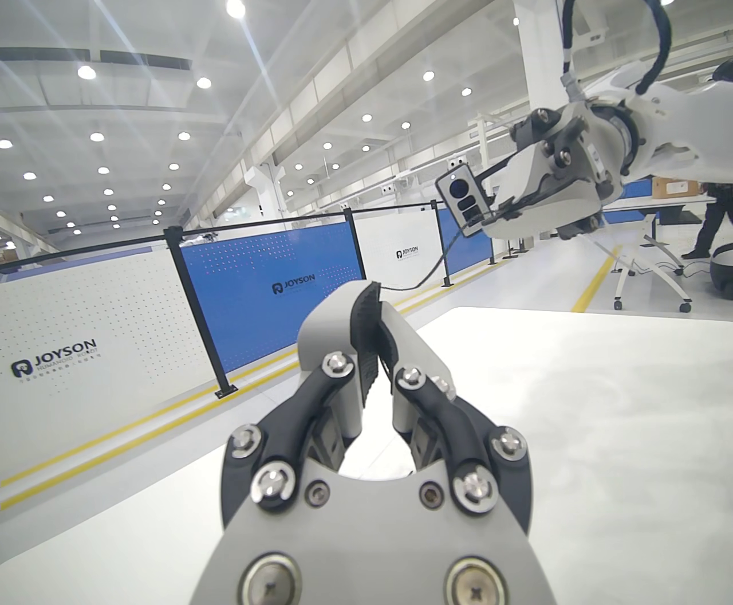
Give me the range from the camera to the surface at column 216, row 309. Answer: I'd say 189.1 cm.
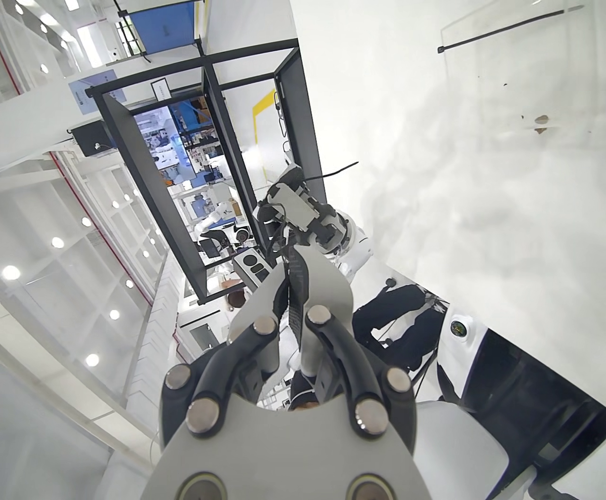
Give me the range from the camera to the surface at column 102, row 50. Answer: I'd say 310.5 cm.
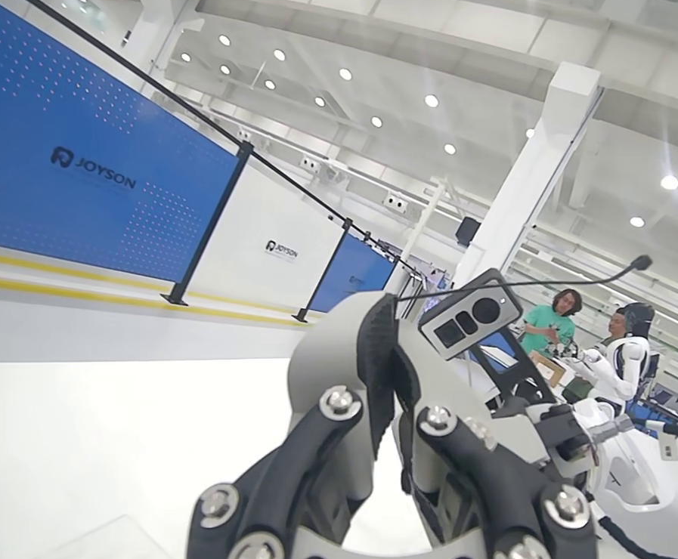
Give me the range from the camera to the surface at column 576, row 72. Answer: I'd say 351.6 cm.
